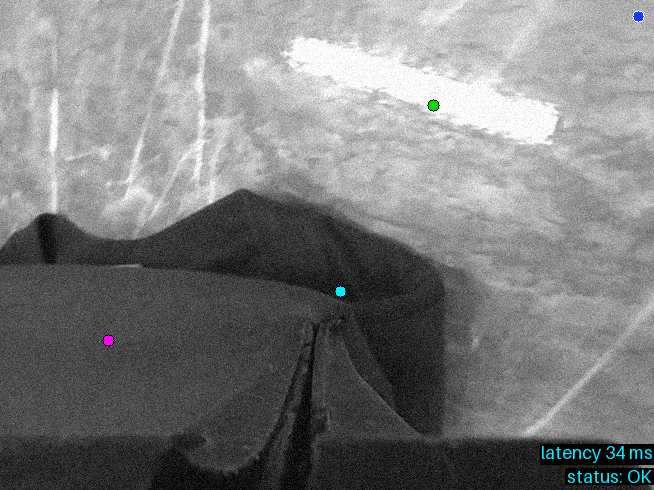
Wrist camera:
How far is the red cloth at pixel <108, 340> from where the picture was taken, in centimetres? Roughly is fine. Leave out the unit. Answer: 23
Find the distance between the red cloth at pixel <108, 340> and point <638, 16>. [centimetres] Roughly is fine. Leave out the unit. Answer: 21
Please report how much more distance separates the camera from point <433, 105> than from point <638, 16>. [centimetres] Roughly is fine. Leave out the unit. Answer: 3
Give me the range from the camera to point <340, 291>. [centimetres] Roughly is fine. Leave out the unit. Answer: 20
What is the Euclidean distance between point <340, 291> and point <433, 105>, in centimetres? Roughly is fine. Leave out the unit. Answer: 7
